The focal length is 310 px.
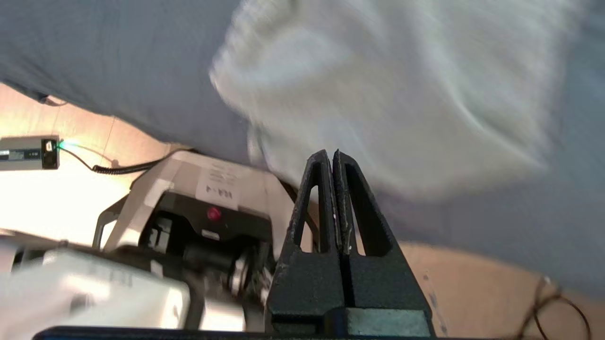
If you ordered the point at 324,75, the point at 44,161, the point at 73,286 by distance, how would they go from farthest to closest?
the point at 44,161 > the point at 73,286 > the point at 324,75

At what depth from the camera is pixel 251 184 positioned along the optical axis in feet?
2.314

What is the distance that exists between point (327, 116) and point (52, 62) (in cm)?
34.1

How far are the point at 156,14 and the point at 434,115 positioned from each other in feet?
0.994

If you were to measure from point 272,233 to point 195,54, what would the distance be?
0.469m

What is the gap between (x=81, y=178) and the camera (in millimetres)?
1031

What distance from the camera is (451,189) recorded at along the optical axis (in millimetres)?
297

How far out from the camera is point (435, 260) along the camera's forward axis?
0.966 meters

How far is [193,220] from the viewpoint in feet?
2.348

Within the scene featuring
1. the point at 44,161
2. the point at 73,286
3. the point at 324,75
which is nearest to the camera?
the point at 324,75

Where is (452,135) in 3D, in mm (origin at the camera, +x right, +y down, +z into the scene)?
(136, -32, 280)

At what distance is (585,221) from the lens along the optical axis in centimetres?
29.4

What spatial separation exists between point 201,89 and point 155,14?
0.094 metres

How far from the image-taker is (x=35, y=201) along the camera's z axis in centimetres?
106.1

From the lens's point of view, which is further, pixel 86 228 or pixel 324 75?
pixel 86 228

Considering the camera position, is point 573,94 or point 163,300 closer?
point 573,94

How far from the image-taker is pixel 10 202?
1.075m

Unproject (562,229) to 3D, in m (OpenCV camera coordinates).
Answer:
(0.258, 0.060, 0.300)

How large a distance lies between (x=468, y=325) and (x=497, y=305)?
111mm

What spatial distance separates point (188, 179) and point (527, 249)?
0.654m

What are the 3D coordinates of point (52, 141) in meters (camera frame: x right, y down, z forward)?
(-0.860, -0.095, 1.020)

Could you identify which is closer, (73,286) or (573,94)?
(573,94)

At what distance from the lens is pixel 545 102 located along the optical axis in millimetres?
278
